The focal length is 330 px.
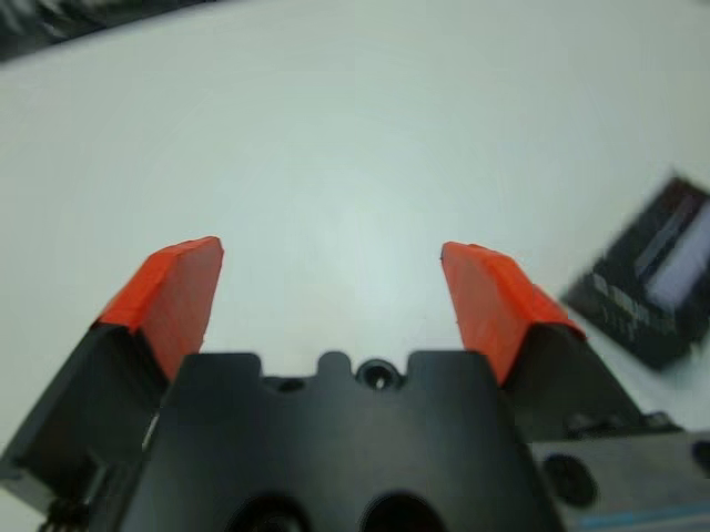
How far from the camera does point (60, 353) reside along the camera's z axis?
170 millimetres

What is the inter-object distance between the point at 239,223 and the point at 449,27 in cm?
40.5

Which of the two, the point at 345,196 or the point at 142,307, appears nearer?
the point at 142,307

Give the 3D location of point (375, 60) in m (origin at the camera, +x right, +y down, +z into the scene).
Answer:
(0.045, -0.239, 0.364)

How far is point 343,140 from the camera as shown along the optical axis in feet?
0.91

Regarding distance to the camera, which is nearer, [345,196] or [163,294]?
[163,294]

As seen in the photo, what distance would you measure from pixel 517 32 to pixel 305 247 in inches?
16.92

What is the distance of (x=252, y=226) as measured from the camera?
221 mm

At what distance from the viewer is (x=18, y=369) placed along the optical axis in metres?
0.17

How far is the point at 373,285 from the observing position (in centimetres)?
19.5

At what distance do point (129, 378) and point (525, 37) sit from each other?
539 mm

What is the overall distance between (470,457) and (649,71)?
0.53 meters

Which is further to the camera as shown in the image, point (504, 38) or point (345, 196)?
point (504, 38)

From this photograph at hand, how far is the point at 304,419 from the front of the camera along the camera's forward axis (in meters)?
0.05

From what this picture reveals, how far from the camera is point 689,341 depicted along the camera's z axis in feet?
0.48

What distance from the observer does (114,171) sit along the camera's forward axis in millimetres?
253

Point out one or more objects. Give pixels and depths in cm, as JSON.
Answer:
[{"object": "lid", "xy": [660, 273], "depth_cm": 16.9}]

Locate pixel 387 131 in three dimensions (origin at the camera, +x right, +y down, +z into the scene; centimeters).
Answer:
(4.6, -12.6, 28.6)
